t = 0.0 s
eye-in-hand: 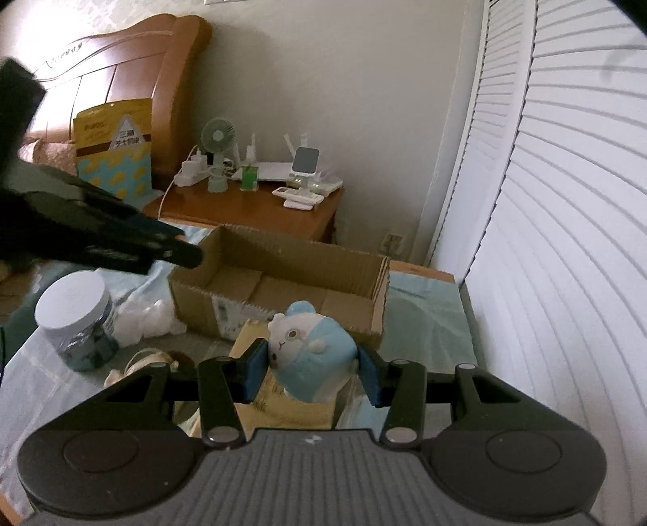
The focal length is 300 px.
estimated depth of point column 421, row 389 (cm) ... 8
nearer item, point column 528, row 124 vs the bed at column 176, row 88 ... point column 528, row 124
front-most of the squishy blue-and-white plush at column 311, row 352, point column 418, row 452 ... point column 418, row 452
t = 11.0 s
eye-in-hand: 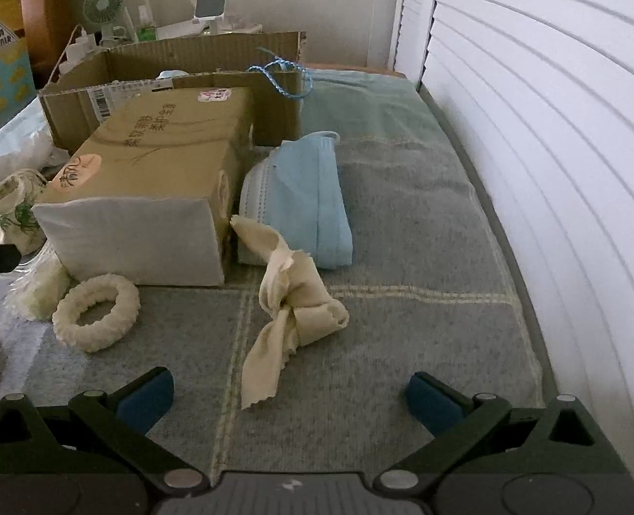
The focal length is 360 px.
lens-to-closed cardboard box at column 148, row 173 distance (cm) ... 15
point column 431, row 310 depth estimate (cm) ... 18
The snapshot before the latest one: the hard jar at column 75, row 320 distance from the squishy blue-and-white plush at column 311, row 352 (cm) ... 25
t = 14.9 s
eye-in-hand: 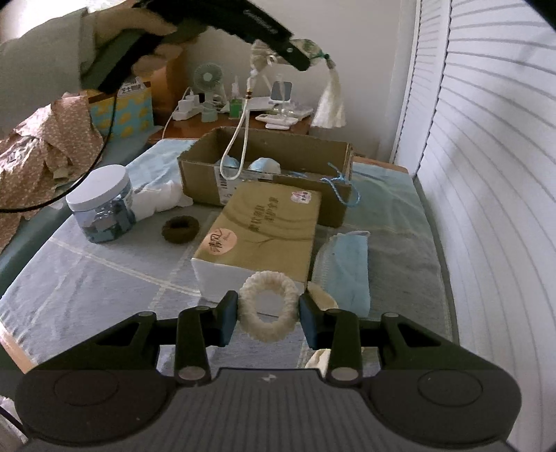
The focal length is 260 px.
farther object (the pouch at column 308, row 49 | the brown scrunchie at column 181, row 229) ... brown scrunchie
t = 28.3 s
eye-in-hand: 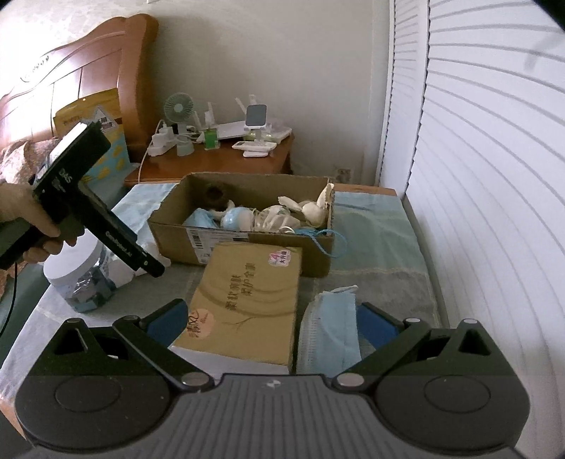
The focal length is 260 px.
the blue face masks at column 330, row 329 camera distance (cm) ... 23
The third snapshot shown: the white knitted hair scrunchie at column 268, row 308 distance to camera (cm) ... 22
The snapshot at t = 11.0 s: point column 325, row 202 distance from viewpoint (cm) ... 19
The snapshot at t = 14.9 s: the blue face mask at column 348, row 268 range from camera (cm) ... 24
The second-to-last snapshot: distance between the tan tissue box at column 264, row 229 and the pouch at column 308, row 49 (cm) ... 21
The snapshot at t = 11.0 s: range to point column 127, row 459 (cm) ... 5
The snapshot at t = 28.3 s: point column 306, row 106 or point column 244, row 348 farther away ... point column 306, row 106
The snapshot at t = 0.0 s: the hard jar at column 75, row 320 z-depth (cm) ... 23
